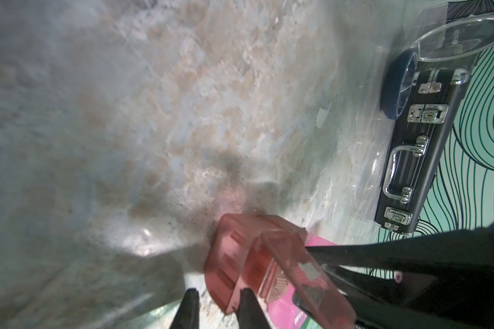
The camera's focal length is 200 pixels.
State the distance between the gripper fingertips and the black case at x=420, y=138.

around 414 millimeters

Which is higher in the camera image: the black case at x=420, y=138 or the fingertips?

the black case at x=420, y=138

